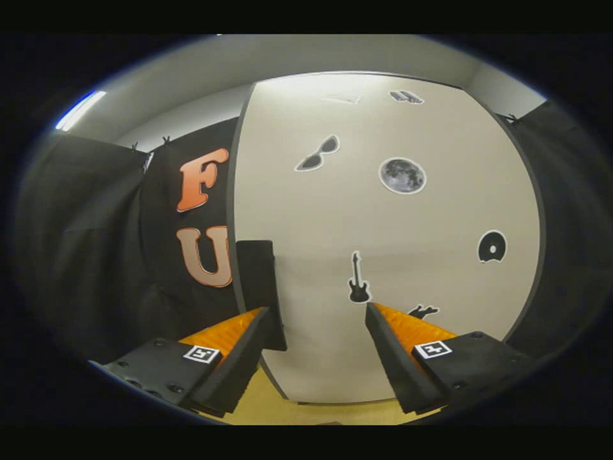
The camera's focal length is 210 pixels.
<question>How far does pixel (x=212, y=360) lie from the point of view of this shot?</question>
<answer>Maybe 6.9 centimetres.</answer>
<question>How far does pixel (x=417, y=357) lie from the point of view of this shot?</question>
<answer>Maybe 6.8 centimetres.</answer>
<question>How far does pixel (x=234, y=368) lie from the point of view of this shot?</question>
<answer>Maybe 7.1 centimetres.</answer>
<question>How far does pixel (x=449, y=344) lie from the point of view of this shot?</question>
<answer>Maybe 6.7 centimetres.</answer>
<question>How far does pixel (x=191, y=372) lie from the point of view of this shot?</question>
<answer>Maybe 5.5 centimetres.</answer>
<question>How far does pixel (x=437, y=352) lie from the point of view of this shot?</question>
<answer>Maybe 6.4 centimetres.</answer>
